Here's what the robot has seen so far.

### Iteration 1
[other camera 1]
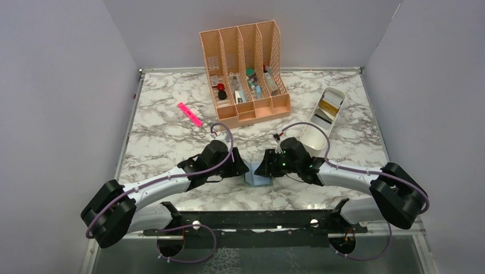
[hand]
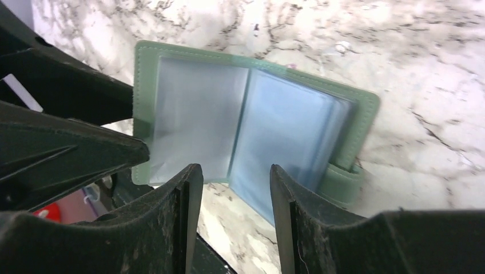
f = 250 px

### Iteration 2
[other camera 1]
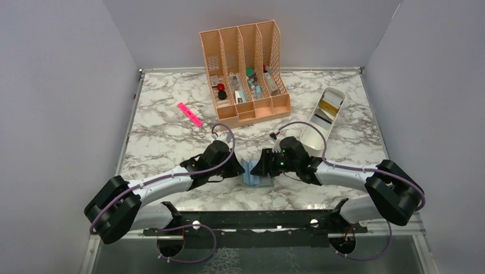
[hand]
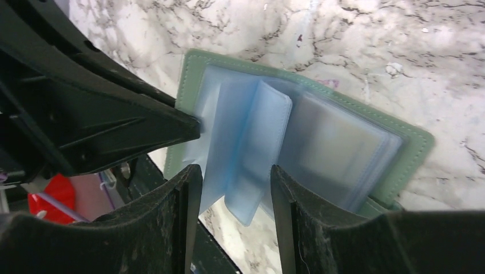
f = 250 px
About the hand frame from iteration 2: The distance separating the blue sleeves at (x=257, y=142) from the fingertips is 21mm.
